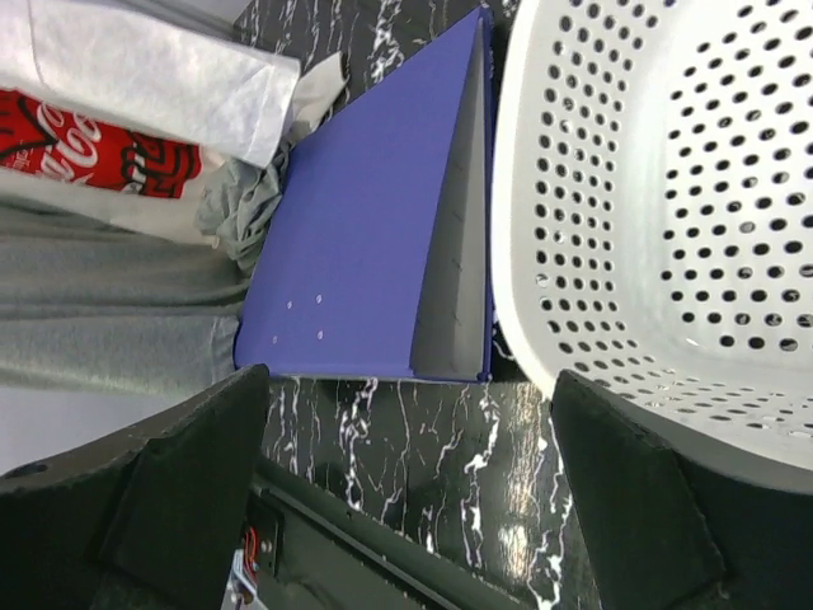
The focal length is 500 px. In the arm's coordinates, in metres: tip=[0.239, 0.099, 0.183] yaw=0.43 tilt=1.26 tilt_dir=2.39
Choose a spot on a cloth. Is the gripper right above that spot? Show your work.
Cloth: at (111, 310)
Going straight down, the gripper lands at: (661, 389)
Error right in the image ~ -0.438 m
Error up in the image ~ 0.091 m
Image right, in the arm's axes = (cos(yaw), sin(yaw)) = (cos(0.43), sin(0.43)) = (0.909, 0.417)
Image up, in the arm's axes = (-sin(yaw), cos(yaw)) = (-0.417, 0.909)
Move = error right * image right + error up * image up = -0.438 * (0.909, 0.417) + 0.091 * (-0.417, 0.909) = (-0.436, -0.100) m
Target = tip + move = (0.239, 0.099) + (-0.436, -0.100) = (-0.197, -0.001) m
Length of the move = sqrt((-0.436)**2 + (-0.100)**2) = 0.447 m
Lined up (within 0.02 m)? 0.447 >= 0.02, so no
